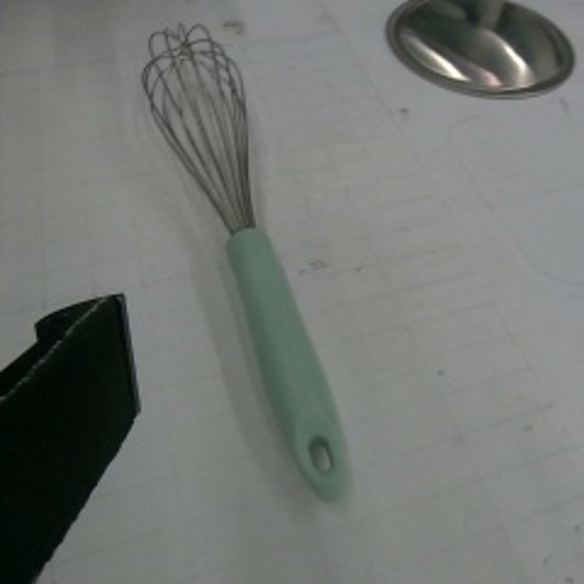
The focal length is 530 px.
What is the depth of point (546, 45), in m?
0.41
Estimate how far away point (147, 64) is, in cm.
37.1
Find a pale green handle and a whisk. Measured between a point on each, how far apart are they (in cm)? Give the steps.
Pale green handle: pixel (288, 358), depth: about 22.2 cm
Whisk: pixel (193, 88), depth: about 35.8 cm
Offset across the image: about 18.2 cm
Depth offset = 35.8 - 22.2 = 13.6 cm
Distance = sqrt(offset across the image^2 + depth offset^2) = sqrt(18.2^2 + 13.6^2) = 22.7 cm
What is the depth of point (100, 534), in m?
0.20
